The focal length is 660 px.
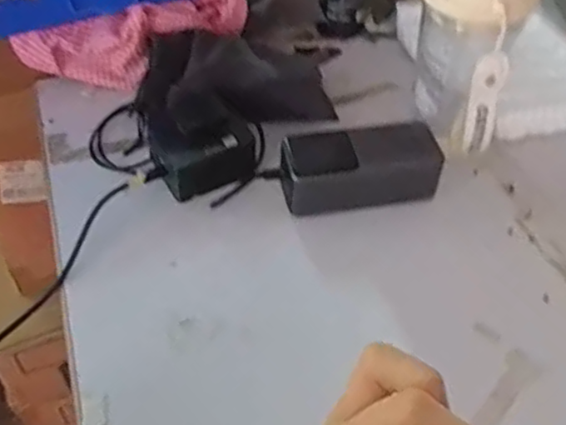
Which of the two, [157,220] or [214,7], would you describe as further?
[214,7]

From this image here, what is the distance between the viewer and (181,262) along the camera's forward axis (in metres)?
0.526

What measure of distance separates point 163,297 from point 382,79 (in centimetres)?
33.7

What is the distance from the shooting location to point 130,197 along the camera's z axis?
1.796 feet

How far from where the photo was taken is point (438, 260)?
53.8 centimetres

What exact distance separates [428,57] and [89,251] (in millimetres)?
320

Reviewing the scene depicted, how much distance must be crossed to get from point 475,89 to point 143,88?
30.0cm

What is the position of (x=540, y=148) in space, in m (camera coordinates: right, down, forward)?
(0.236, -0.060, 0.613)

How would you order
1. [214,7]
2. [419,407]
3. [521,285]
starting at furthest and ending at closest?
1. [214,7]
2. [521,285]
3. [419,407]

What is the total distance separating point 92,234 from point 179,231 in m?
0.069

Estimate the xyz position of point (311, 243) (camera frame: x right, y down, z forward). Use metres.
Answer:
(0.023, 0.024, 0.541)

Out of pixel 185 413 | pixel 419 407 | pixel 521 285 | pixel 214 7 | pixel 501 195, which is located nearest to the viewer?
pixel 419 407

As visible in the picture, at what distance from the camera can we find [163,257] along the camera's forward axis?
1.725 feet

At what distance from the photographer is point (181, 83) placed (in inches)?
23.81

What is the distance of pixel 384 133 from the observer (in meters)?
0.555

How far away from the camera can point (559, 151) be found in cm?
61.1

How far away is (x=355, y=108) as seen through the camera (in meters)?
0.654

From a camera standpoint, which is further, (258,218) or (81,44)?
(81,44)

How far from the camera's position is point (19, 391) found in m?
0.891

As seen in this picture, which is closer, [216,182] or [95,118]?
[216,182]

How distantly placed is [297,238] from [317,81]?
0.503 feet

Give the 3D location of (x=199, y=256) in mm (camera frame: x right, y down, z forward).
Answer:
(-67, 33, 531)

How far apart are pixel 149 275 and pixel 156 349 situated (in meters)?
0.060
